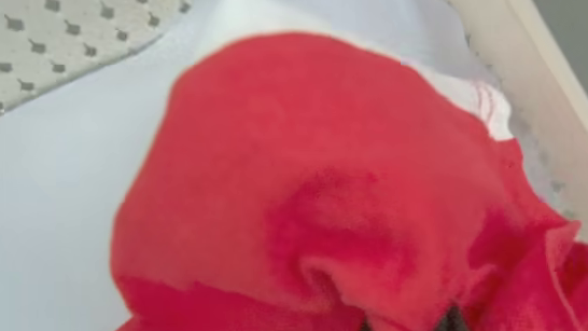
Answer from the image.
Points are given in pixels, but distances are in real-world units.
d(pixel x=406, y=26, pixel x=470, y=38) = 2.9 centimeters
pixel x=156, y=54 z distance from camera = 22.9 centimeters
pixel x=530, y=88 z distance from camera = 16.9 centimeters
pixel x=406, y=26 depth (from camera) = 20.5 centimeters
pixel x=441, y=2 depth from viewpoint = 18.7 centimeters
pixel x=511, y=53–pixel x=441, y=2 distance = 3.2 centimeters
